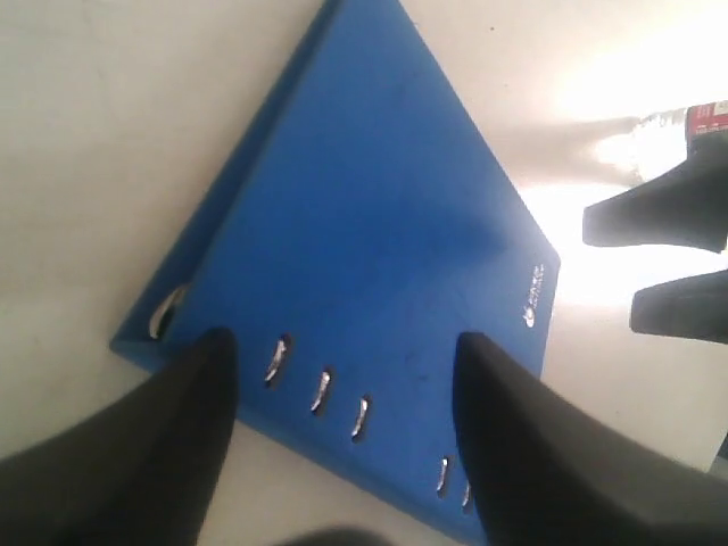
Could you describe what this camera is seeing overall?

A blue binder with metal rings showing along its spine edge lies at an angle on a pale surface. Dark, blurry gripper parts reach in from the bottom and right edges, and part of a clear item with a red label shows at the upper right.

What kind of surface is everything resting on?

A plain, pale, smooth surface

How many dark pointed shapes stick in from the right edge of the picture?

Two dark pointed shapes stick in from the right edge.

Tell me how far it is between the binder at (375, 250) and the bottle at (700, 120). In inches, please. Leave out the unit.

13.4

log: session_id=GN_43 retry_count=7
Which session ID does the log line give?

GN_43

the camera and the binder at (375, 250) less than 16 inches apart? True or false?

true

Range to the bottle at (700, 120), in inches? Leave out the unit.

16.1

